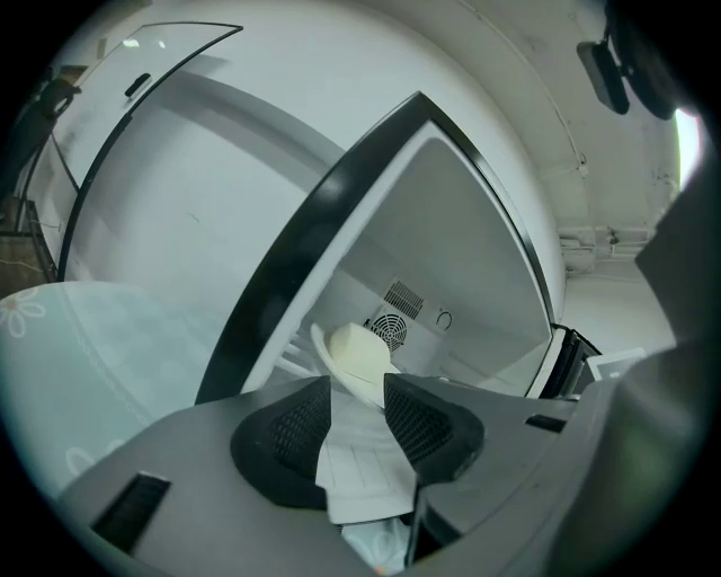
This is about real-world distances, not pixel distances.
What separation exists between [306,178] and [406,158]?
2.201 ft

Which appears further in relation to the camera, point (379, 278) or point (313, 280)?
point (379, 278)

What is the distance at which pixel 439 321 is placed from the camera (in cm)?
35.9

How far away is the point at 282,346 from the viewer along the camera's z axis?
73 millimetres

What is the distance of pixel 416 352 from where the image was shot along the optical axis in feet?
1.14

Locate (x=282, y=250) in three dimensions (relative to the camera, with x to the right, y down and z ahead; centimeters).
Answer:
(-3.5, -1.7, 7.0)

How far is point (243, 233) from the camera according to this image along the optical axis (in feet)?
1.79

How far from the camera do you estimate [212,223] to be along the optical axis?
50.2cm

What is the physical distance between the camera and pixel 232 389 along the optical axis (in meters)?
0.07

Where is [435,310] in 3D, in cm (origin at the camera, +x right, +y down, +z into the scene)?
(16.1, 4.7, 35.1)

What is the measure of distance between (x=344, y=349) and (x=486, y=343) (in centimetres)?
31.4

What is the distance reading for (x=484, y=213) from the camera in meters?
0.12

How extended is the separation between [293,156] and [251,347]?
2.565 ft

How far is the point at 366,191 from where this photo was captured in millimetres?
76

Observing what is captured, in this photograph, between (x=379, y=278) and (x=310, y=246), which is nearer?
(x=310, y=246)

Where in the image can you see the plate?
[325,355]

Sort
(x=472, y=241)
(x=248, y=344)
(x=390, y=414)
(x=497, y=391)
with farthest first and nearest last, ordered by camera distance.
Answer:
1. (x=497, y=391)
2. (x=472, y=241)
3. (x=390, y=414)
4. (x=248, y=344)
